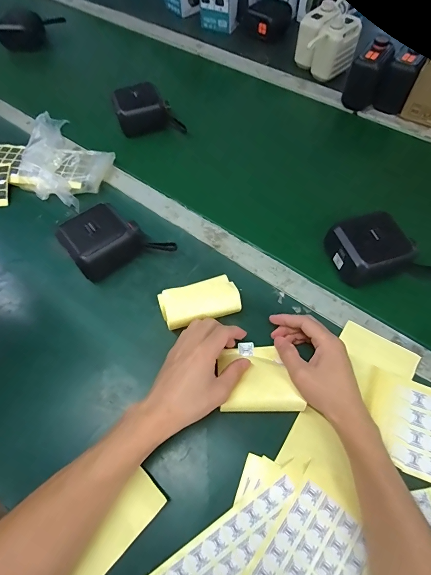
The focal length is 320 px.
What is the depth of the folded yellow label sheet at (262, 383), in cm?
37.3
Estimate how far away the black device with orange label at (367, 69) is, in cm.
62.0
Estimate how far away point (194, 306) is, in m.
0.402
